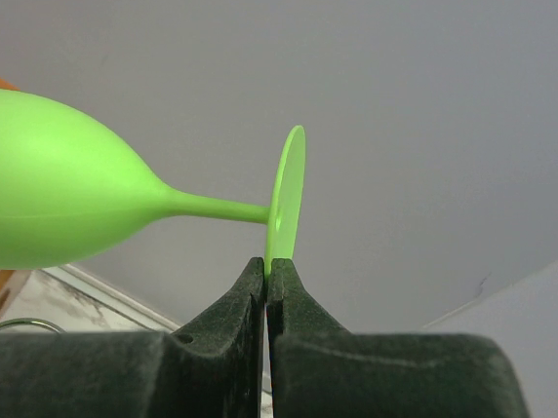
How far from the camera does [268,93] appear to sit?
39.4 cm

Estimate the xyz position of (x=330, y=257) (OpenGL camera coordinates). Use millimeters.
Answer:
(69, -65, -512)

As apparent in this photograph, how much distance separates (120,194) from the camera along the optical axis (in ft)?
0.492

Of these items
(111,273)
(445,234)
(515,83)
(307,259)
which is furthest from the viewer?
(111,273)

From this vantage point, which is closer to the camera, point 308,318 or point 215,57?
point 308,318

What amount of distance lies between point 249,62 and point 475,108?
225 millimetres

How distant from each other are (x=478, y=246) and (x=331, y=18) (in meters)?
0.316

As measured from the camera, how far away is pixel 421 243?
1.554 feet

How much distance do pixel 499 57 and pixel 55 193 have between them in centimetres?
36.7

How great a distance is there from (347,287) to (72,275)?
0.411 metres

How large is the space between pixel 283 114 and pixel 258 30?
0.084m

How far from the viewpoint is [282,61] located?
1.224 feet

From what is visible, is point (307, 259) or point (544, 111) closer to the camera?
point (544, 111)

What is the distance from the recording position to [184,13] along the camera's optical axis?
36.2 cm

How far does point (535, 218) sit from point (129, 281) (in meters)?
0.560

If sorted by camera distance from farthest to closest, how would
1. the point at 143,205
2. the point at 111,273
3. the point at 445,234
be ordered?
the point at 111,273 > the point at 445,234 > the point at 143,205

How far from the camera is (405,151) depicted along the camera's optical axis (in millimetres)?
405

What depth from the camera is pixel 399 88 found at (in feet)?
1.209

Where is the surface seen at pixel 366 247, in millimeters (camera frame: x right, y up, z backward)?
(113, -49, -492)

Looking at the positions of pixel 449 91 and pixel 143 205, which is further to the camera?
pixel 449 91

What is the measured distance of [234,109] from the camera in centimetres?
41.1

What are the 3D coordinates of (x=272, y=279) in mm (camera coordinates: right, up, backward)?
(-2, -22, -117)

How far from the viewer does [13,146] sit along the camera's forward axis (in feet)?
0.461
